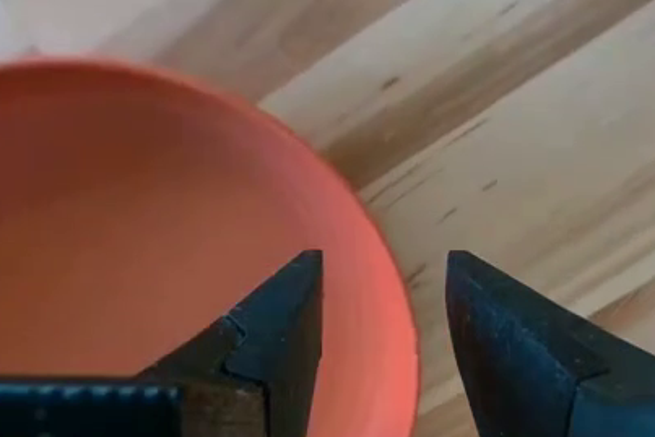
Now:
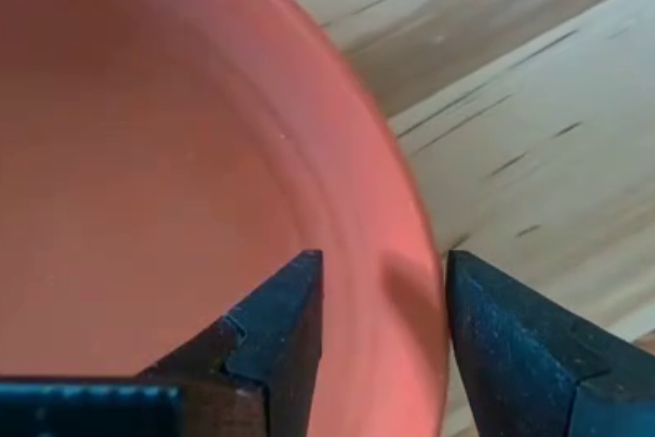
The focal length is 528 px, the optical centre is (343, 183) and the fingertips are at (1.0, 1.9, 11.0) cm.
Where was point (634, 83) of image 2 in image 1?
[532, 151]
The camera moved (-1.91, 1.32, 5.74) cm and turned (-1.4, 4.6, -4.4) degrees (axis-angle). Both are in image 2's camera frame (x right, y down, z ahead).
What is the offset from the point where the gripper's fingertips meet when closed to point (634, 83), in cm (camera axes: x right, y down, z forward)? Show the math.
In image 1: (532, 151)
Lens distortion: small
Corrected for the turn = (532, 151) rotated by (1.4, -4.6, 4.4) degrees = (488, 152)
Parallax in x = 488 − 634 = -146 px
Pixels from centre = 488 − 343 = 145 px
Depth = (focal length × move right − pixels from centre × move ahead) / parallax = (528 × (-1.91) − 145 × 5.74) / (-146) = (-1008.48 − 832.3) / (-146) = -1840.78 / (-146) = 12.6 cm
Right of the camera = (x − centre x) × depth / focal length = (634 − 343) × 12.6 / 528 = 6.9 cm
Down from the camera = (y − centre y) × depth / focal length = (83 − 183) × 12.6 / 528 = -2.4 cm
Offset = (right, down, depth) − fingertips = (6.9, -2.4, 12.6) − (1.0, 1.9, 11.0) = (5.9, -4.3, 1.6) cm
Between the fingers? no
